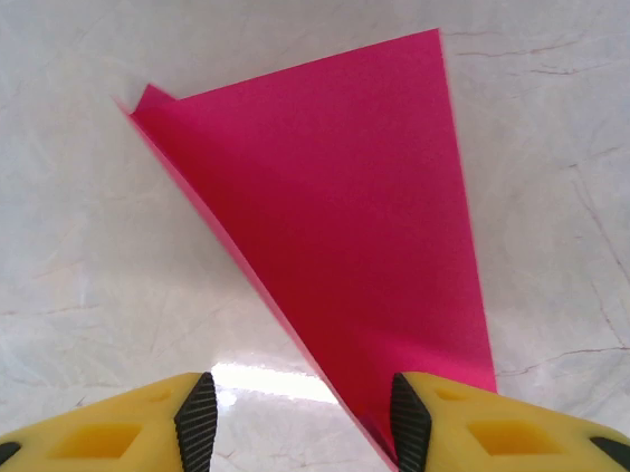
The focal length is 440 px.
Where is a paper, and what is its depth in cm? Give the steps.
Position in the image: (321, 169)
Opposite edges: (284, 70), (353, 416)
Apparent span = sqrt((353 - 284)**2 + (416 - 70)**2) = 353 px
Physical span ~ 10.1 cm
Distance = focal length * physical span / apparent span = 440 * 10.1 / 353 = 12.6 cm
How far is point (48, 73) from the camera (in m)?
0.12
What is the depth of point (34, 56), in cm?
11.9
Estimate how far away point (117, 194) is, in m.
0.12
